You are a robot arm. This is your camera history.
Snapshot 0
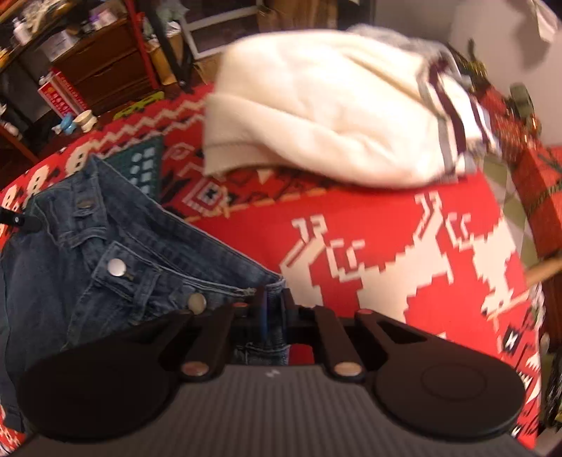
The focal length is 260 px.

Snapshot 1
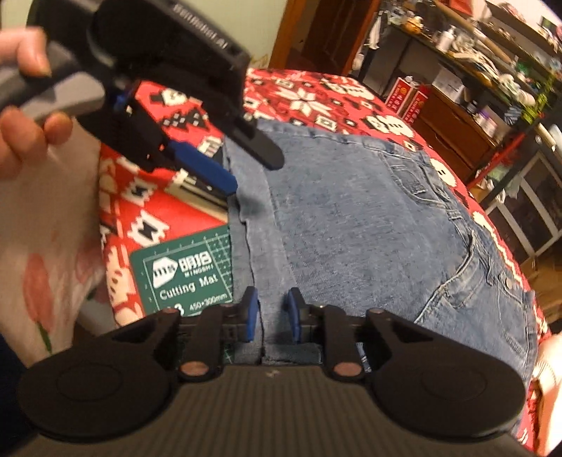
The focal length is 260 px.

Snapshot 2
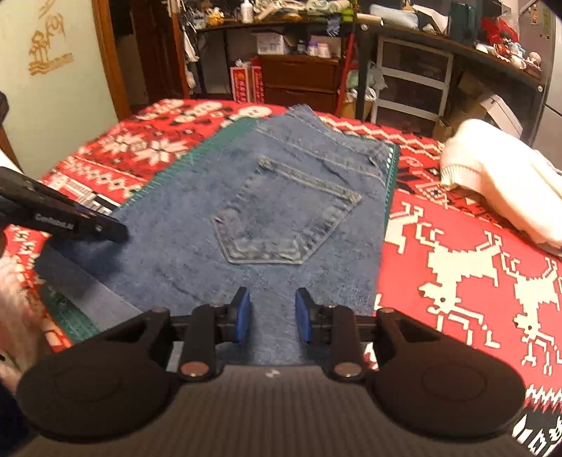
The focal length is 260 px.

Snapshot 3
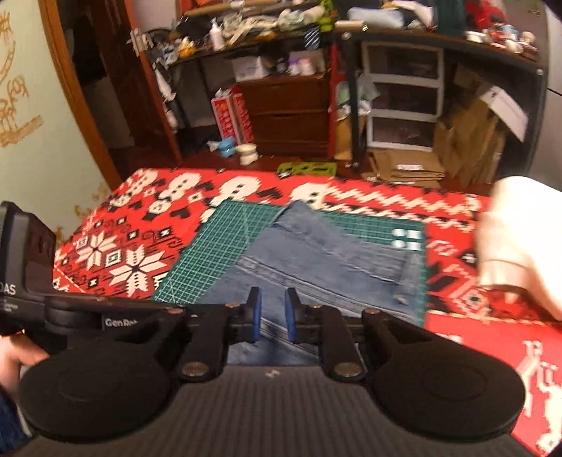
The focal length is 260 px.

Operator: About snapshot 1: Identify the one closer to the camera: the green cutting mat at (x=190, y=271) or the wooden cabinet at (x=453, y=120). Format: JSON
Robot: {"answer": "green cutting mat"}
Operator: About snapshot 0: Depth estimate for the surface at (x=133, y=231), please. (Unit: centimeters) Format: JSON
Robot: {"answer_cm": 22.6}
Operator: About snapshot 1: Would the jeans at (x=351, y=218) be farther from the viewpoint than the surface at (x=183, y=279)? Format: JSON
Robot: {"answer": true}
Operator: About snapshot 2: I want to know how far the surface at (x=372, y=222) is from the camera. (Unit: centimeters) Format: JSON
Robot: {"answer_cm": 22.6}
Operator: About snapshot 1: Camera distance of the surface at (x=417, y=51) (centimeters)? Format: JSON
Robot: {"answer_cm": 138.2}
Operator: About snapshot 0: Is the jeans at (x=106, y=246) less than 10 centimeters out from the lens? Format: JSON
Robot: {"answer": false}
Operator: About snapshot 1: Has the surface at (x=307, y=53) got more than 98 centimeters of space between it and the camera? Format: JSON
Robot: {"answer": true}
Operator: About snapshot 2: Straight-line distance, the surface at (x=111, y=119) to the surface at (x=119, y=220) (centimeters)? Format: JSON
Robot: {"answer_cm": 139.6}
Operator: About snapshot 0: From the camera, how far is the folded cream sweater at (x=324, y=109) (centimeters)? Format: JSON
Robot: {"answer_cm": 19.4}
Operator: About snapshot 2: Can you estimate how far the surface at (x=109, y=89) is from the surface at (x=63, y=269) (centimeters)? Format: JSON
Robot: {"answer_cm": 143.7}
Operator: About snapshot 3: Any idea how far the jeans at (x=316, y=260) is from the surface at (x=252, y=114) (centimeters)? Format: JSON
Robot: {"answer_cm": 139.1}
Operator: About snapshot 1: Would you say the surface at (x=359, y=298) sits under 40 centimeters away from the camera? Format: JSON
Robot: {"answer": true}
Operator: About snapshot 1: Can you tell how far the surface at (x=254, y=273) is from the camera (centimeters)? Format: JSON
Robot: {"answer_cm": 18.5}
